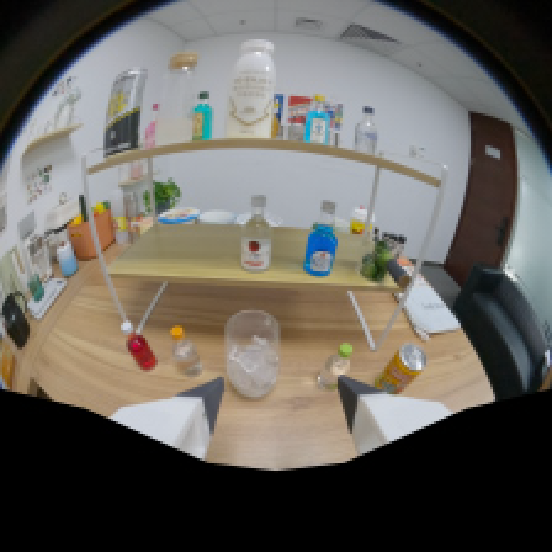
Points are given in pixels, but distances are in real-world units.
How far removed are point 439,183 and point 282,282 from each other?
0.25 metres

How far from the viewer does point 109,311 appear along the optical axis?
39.5cm

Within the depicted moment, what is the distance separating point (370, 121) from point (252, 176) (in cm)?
177.4

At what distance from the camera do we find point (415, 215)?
6.739 ft

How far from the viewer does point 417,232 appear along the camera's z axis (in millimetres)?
2177

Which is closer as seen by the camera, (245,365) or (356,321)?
(245,365)

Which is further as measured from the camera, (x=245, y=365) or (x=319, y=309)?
(x=319, y=309)

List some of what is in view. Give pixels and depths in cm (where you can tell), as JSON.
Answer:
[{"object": "black chair", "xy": [508, 324]}, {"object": "red label", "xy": [255, 247], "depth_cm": 26.5}, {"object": "green cap", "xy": [346, 348], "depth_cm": 25.7}, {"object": "blue bottle", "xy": [321, 245], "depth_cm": 26.5}, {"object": "low wooden shelf", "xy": [198, 264], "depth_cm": 29.5}, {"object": "yellow cap", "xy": [178, 331], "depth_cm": 26.7}]

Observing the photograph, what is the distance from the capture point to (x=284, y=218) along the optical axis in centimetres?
209.5

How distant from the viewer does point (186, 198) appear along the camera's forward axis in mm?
1932

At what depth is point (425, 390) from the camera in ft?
0.94

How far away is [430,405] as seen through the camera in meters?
0.06

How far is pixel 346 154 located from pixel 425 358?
296mm

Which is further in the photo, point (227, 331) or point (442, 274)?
point (442, 274)

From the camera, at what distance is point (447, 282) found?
2.12m

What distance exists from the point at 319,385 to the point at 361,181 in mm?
2077

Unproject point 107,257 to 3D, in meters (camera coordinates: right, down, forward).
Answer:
(-0.610, -0.072, 0.596)

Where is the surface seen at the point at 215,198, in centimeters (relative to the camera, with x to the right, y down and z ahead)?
(-59.2, -77.5, 195.3)
